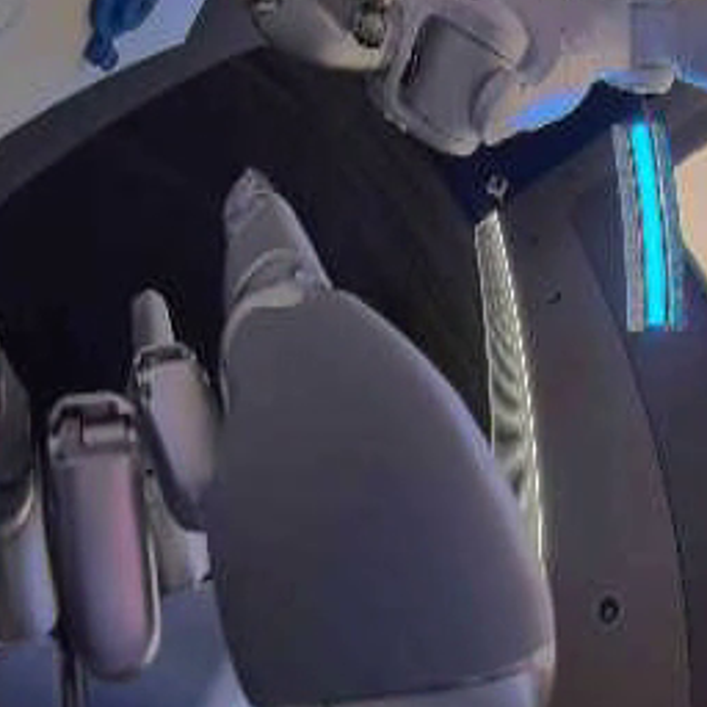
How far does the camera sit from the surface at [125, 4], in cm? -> About 17.3 cm
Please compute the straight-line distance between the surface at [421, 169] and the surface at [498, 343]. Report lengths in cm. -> About 108.8 cm
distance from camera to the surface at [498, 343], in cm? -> About 216.3 cm
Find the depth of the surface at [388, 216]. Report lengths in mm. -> About 1838 mm
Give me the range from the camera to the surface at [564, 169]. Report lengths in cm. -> About 263.3 cm
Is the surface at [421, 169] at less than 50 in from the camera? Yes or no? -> No
